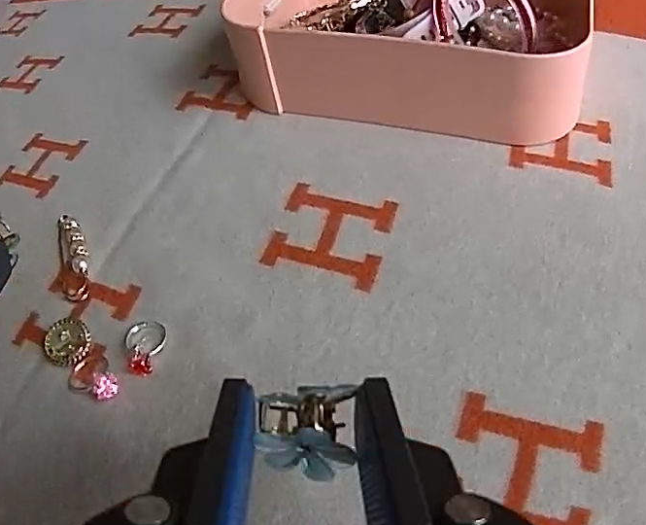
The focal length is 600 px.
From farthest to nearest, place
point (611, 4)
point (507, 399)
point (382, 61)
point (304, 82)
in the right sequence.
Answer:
point (611, 4)
point (304, 82)
point (382, 61)
point (507, 399)

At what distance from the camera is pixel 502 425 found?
0.171m

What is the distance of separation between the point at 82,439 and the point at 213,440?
11.2 centimetres

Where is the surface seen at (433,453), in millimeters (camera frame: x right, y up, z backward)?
(19, -32, -95)

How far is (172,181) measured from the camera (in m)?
0.264

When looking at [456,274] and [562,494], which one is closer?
[562,494]

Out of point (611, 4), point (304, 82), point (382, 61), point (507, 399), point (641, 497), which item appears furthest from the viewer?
point (611, 4)

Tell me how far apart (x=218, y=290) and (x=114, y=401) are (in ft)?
0.186

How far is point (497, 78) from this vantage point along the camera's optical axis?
222 mm

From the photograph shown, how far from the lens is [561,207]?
0.221 meters

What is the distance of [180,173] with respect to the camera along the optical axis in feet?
0.874

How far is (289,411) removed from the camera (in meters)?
0.119

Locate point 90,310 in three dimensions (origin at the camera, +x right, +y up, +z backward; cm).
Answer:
(-9.2, -2.0, -22.2)

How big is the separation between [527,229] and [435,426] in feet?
0.284

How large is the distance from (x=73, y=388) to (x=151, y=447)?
4.2cm

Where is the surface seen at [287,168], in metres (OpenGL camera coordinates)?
(-0.016, 0.041, -0.257)

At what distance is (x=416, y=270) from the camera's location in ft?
0.697

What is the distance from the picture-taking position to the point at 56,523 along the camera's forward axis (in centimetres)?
16.7

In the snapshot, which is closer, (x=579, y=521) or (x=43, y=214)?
(x=579, y=521)

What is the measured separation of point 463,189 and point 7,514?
212 mm

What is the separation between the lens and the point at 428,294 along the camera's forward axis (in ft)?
0.672

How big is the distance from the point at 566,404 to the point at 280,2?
263 millimetres

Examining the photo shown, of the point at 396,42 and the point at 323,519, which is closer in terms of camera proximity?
the point at 323,519
